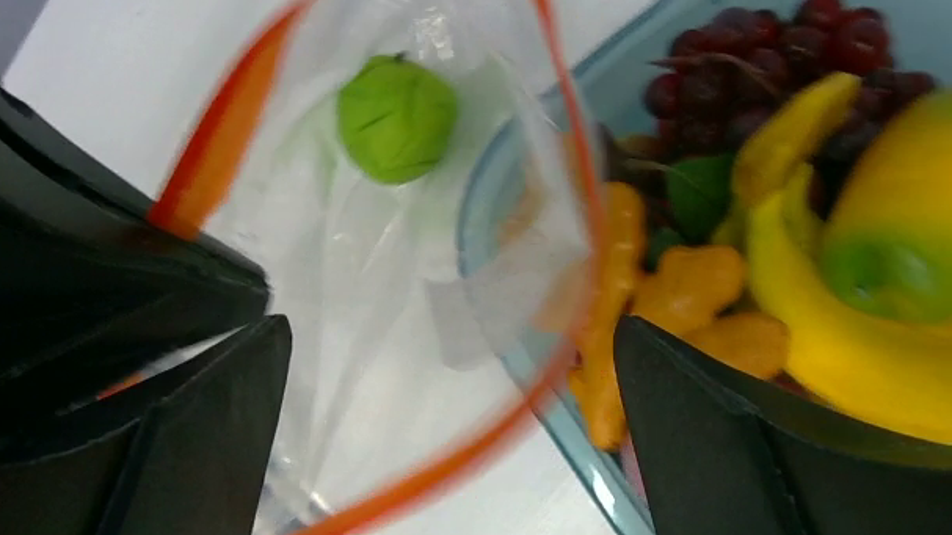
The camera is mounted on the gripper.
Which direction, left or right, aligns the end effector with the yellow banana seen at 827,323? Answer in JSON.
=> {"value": "right"}
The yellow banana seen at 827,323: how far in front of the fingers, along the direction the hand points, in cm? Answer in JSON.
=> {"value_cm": 4.4}
